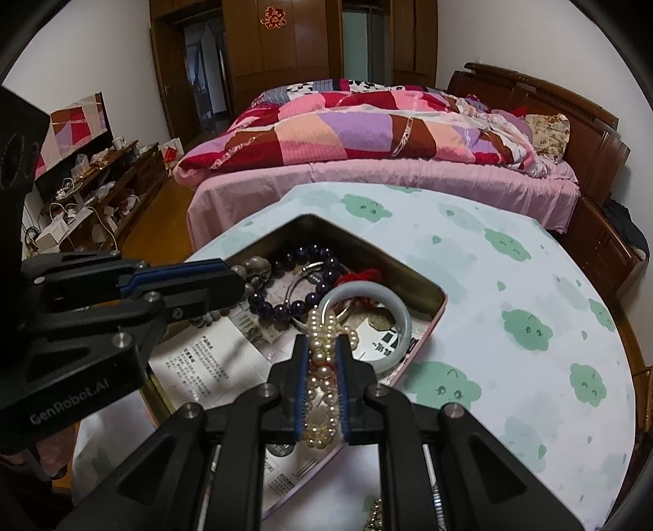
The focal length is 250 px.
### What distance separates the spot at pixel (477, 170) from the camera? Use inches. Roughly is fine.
30 inches.

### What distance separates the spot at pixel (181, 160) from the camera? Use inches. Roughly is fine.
29 inches.

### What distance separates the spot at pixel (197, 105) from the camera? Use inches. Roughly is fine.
114 inches.

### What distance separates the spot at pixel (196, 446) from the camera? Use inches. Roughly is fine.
2 inches.

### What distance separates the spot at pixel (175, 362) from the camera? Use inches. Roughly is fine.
6 inches.

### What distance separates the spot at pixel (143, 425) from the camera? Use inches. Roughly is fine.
5 inches.

